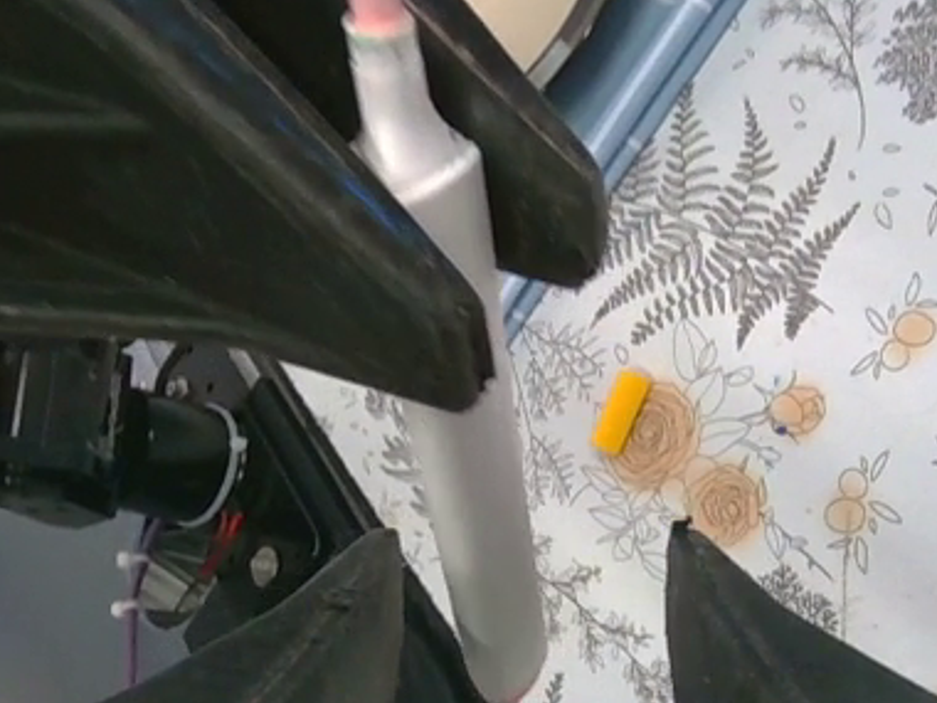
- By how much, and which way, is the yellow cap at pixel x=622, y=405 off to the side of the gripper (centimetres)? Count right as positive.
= +3
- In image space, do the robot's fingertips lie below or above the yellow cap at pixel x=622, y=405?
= below
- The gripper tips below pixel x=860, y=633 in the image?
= no
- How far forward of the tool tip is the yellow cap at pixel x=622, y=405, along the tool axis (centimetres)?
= 15
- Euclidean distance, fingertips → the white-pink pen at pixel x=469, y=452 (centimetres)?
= 4
